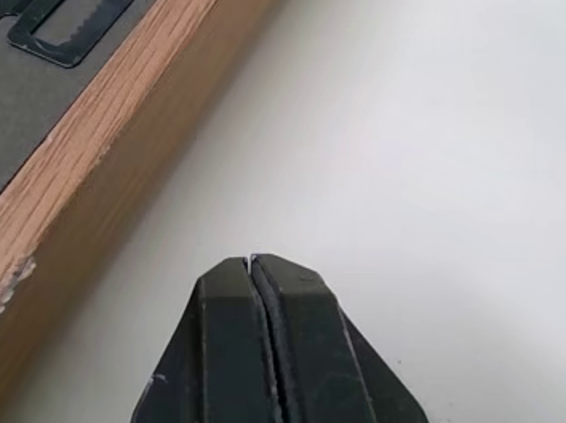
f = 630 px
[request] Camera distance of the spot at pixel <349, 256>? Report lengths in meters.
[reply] Approximately 0.114 m.
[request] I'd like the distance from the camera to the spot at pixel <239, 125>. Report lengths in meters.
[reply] 0.127 m.
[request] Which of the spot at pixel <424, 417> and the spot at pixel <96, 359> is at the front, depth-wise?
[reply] The spot at pixel <424, 417> is the nearer one.
